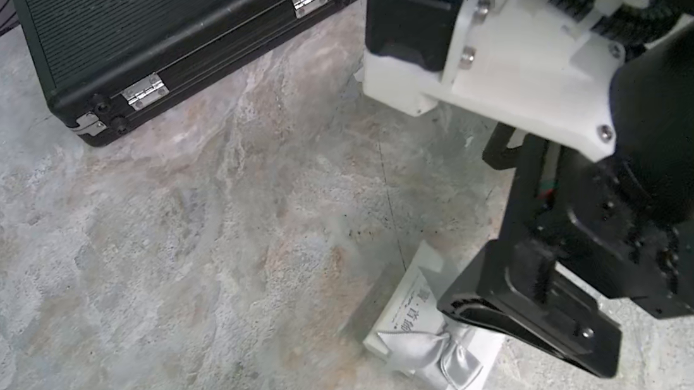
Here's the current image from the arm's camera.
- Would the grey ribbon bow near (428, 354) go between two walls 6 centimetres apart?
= yes
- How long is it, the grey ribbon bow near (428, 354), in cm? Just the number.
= 5
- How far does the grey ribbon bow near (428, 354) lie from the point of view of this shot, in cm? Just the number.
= 25
